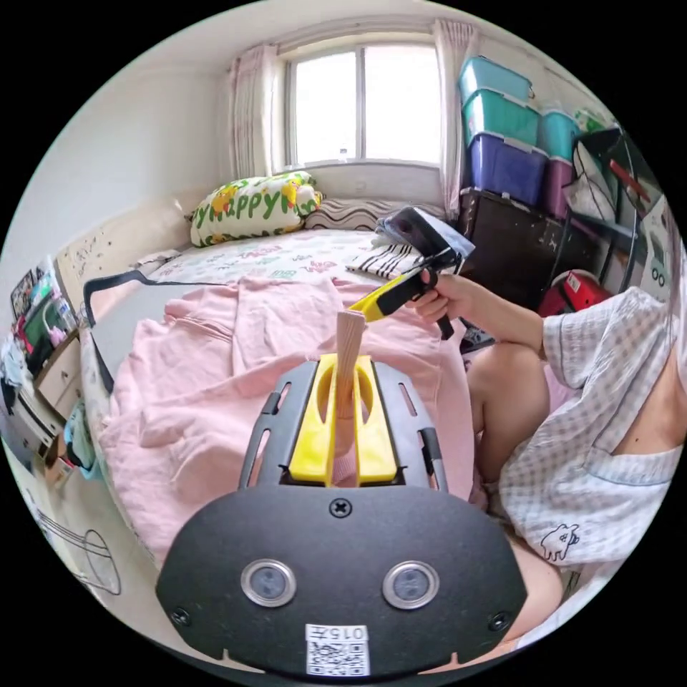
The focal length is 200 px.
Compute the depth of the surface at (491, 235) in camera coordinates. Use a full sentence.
The distance from the camera to the surface at (491, 235) is 78.3 cm.
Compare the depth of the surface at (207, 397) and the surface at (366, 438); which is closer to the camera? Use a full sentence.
Of the two, the surface at (207, 397) and the surface at (366, 438), the one nearest the camera is the surface at (366, 438).
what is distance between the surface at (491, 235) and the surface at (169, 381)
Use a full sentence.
A string stretched from the surface at (491, 235) to the surface at (169, 381) would measure 137.0 cm.
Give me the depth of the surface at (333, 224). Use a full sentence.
The distance between the lens and the surface at (333, 224) is 129.9 cm.
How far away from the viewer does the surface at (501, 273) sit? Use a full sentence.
The z-distance from the camera to the surface at (501, 273) is 85.3 cm.
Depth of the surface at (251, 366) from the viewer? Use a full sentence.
The surface at (251, 366) is at a depth of 28.9 cm.
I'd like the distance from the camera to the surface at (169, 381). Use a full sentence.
The range from the camera to the surface at (169, 381) is 27.8 cm.
